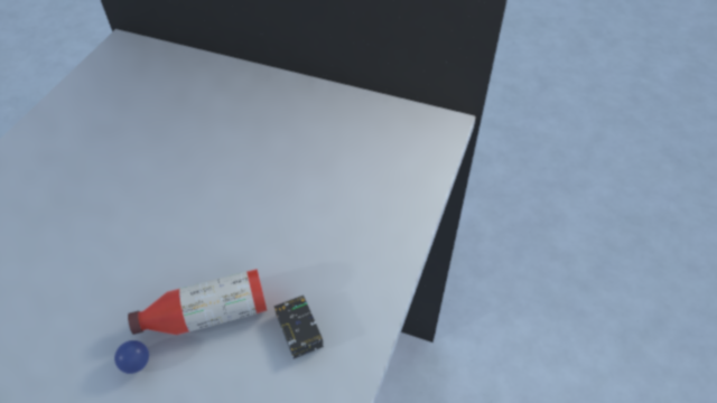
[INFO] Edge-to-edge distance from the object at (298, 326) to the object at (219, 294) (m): 0.010 m
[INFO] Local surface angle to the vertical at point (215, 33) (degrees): 0 degrees
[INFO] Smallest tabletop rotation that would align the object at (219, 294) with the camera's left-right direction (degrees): 17 degrees
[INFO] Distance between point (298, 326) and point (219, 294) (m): 0.114 m
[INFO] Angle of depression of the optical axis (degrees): 51 degrees
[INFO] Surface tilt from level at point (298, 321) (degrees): 0 degrees
